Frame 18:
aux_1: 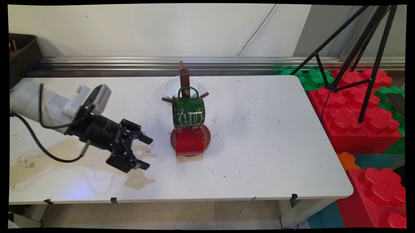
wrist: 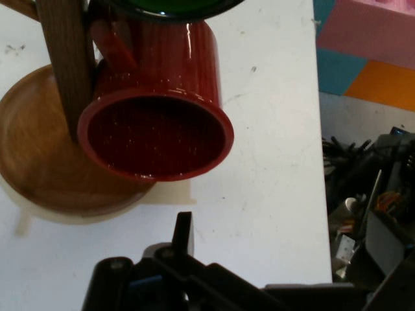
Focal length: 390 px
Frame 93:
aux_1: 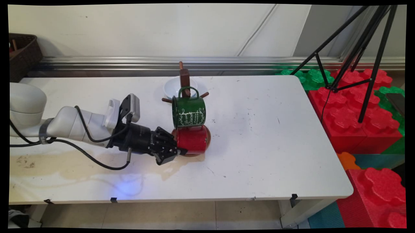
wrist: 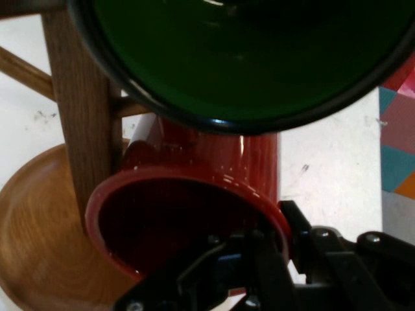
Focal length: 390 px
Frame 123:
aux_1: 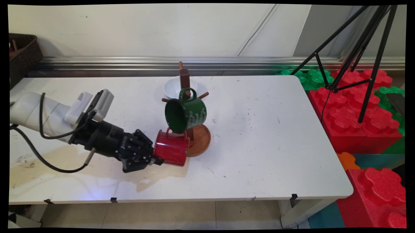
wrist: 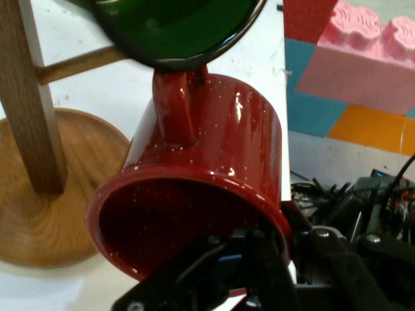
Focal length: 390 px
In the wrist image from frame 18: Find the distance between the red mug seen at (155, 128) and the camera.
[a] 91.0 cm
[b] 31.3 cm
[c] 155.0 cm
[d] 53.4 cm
b
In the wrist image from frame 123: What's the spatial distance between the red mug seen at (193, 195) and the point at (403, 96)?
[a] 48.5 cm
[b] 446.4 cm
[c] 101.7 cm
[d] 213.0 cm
c
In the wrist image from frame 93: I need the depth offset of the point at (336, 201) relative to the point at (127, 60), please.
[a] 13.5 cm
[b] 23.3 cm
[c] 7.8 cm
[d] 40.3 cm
b
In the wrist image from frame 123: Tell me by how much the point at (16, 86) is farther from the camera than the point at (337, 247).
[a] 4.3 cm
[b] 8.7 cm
b
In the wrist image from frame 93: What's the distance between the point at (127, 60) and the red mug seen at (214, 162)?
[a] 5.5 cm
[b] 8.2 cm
a
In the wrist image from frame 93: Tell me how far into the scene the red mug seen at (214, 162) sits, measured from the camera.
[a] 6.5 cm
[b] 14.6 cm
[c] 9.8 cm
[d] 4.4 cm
b
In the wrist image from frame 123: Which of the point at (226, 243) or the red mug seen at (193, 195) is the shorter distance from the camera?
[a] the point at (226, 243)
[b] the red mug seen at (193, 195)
a
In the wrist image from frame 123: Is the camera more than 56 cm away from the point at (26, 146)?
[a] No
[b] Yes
a
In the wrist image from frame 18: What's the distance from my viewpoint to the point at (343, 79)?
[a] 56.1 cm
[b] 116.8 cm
b
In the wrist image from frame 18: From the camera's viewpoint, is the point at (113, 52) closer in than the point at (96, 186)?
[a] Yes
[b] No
a
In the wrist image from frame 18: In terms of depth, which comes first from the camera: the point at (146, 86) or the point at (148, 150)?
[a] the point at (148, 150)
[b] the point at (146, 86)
b
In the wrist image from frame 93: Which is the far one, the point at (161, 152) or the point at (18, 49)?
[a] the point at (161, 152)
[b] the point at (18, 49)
b
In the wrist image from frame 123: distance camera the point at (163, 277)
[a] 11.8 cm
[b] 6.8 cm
a
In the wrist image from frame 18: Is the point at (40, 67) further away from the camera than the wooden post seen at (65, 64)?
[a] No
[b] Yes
b
